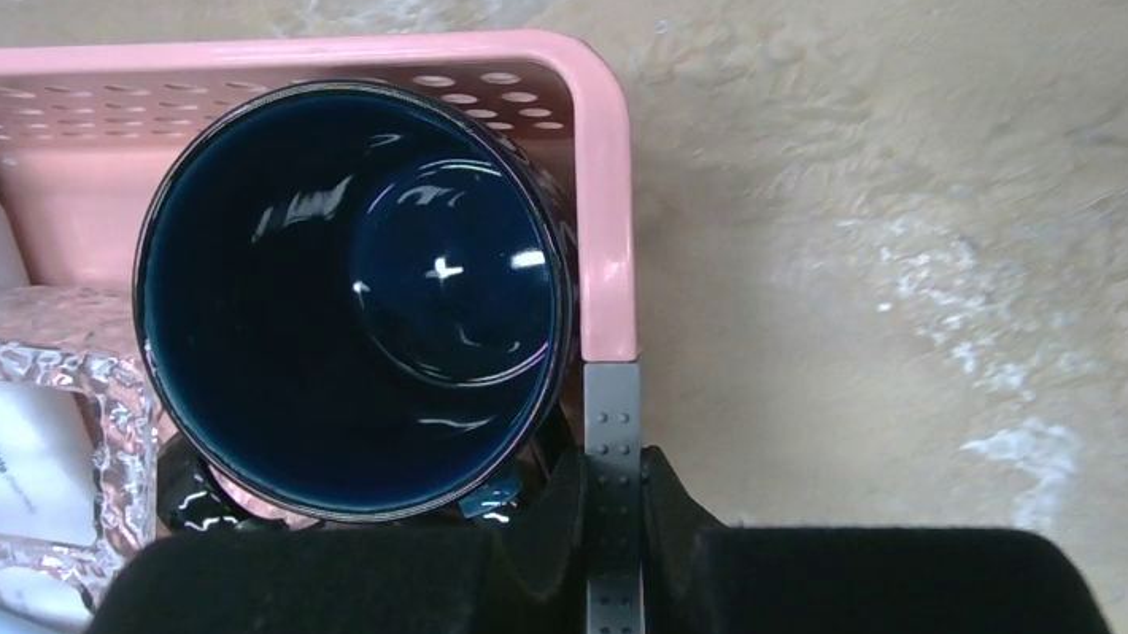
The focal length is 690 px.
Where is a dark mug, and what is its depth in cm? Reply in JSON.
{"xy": [356, 321], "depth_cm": 18.4}
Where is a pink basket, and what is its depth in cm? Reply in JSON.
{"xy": [75, 116], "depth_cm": 19.4}
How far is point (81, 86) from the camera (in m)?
0.168
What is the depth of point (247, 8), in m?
0.226
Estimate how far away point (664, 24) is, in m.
0.211
